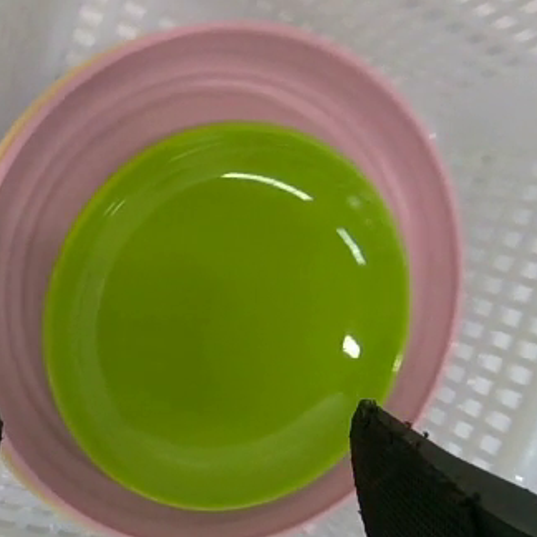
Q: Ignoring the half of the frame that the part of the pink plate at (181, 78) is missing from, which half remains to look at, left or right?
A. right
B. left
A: B. left
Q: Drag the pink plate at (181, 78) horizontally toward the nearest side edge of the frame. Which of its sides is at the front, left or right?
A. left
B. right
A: A. left
